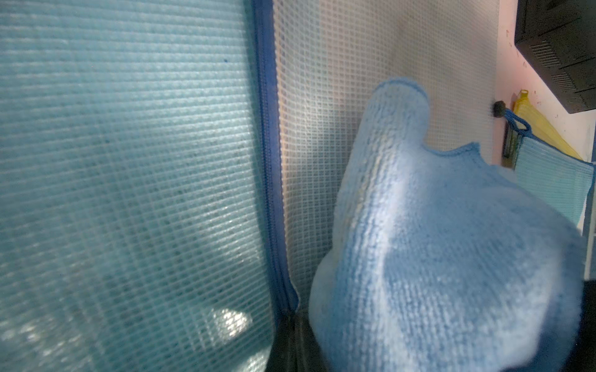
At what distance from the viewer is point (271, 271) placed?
0.302 feet

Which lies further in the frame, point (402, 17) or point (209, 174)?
point (402, 17)

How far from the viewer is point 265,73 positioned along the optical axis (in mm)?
77

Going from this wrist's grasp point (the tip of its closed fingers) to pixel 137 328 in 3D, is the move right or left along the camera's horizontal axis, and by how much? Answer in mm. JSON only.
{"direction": "left", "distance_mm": 51}

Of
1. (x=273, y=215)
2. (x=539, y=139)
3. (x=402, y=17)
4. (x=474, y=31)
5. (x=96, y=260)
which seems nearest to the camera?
(x=96, y=260)

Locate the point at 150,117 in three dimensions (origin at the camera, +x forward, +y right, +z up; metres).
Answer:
(0.064, -0.043, 0.023)

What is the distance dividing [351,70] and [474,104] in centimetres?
14.7

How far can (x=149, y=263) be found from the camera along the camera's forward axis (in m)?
0.07

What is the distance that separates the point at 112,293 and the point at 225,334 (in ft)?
0.14

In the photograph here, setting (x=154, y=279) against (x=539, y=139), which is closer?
(x=154, y=279)

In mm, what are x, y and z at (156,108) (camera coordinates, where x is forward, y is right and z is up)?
(64, -41, 26)

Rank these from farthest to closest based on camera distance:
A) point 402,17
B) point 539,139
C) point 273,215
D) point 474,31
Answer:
point 539,139 > point 474,31 > point 402,17 > point 273,215

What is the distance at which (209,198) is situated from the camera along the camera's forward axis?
0.241 feet

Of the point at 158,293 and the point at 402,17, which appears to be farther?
the point at 402,17

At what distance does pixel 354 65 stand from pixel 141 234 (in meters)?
0.11

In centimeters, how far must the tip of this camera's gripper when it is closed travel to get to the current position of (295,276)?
1.6

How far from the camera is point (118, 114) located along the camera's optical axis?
60 millimetres

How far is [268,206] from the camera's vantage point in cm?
8.6

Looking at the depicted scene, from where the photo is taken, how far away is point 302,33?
0.08m

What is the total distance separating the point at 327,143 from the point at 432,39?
0.12 metres

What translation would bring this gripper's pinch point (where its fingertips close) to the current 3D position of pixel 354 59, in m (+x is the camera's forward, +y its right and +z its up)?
(0.004, 0.030, 0.112)

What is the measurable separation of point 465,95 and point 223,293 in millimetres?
217

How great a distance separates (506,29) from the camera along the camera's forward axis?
19.7 centimetres

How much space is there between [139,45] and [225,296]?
8.3 centimetres

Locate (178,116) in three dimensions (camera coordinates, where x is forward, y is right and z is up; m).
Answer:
(0.067, -0.036, 0.025)

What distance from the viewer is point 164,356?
74 mm

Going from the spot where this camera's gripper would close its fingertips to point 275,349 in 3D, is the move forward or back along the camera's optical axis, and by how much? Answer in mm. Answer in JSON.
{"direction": "back", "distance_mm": 25}
